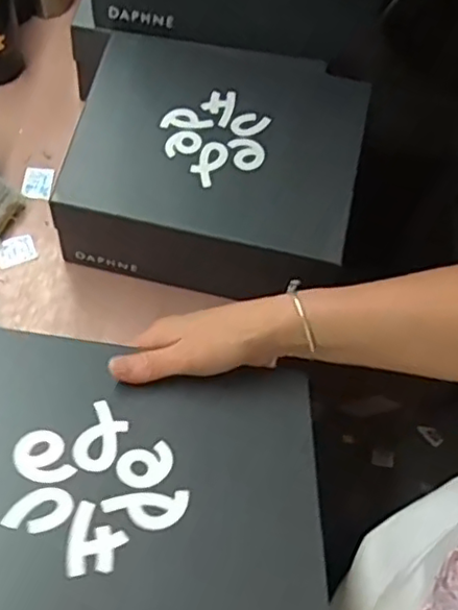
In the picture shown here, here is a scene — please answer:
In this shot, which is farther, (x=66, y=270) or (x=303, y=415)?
(x=66, y=270)

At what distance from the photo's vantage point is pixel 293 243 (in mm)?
671

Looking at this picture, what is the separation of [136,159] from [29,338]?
282 mm

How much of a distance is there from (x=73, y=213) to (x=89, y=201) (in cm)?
2.2

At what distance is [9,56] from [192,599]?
2.353 feet

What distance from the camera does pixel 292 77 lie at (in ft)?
2.515

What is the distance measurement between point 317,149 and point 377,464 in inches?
33.99

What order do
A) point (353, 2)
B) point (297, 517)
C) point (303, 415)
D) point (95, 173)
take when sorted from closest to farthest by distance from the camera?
point (297, 517) < point (303, 415) < point (95, 173) < point (353, 2)

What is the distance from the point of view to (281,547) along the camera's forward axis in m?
0.410

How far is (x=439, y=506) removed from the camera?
0.479m

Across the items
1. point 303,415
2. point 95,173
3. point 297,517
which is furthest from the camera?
point 95,173

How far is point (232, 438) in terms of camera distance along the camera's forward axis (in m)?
0.451

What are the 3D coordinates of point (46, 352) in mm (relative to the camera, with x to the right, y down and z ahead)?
(-134, 36, 467)

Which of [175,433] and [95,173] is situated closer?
[175,433]

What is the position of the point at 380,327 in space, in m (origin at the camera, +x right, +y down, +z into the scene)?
(0.099, 0.018, 0.463)

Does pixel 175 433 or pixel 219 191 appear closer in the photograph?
pixel 175 433

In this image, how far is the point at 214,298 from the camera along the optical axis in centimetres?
77.0

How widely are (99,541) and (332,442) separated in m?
1.072

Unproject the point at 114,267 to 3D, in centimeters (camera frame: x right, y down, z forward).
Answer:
(-13.3, -4.0, 75.1)

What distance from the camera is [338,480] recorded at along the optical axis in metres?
1.376

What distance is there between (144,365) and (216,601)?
165 millimetres

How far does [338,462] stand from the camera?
54.58 inches

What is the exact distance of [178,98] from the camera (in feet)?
2.392
